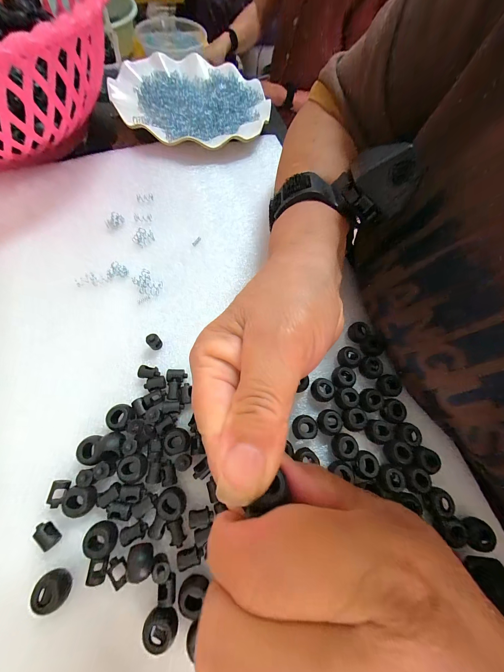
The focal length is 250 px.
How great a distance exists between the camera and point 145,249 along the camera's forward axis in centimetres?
23.2

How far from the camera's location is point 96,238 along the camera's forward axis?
0.234 metres

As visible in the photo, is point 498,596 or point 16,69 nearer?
point 498,596

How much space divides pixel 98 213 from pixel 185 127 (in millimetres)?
142

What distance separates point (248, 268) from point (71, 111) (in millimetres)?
226

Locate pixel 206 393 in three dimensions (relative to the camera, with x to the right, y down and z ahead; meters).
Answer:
(-0.019, 0.024, 0.106)

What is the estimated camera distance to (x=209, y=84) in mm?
349

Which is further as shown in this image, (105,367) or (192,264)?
(192,264)

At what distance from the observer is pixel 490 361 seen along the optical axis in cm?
15.6

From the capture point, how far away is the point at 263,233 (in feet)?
0.831

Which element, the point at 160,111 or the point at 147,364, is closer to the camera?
the point at 147,364

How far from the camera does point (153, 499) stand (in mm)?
158

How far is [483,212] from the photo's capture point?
144mm

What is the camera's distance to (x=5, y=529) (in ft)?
0.506

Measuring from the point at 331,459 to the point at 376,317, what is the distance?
0.118 m

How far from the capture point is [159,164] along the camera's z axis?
0.273 metres

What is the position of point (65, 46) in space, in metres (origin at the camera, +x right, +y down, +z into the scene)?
(-0.150, -0.233, 0.201)

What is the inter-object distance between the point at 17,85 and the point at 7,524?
311mm

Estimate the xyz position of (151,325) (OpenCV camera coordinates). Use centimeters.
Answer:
(-8.3, -0.9, 20.8)

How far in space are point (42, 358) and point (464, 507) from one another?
33.4 cm

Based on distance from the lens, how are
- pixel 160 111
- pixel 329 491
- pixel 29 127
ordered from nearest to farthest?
pixel 329 491
pixel 29 127
pixel 160 111

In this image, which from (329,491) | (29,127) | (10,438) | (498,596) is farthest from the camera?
(29,127)

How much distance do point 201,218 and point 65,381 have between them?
0.191 m
